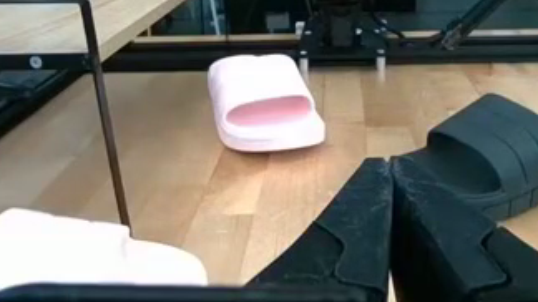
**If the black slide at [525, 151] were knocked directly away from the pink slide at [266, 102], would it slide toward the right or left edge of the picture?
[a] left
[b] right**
b

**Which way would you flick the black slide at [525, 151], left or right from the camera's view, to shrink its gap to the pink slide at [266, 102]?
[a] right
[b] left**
b

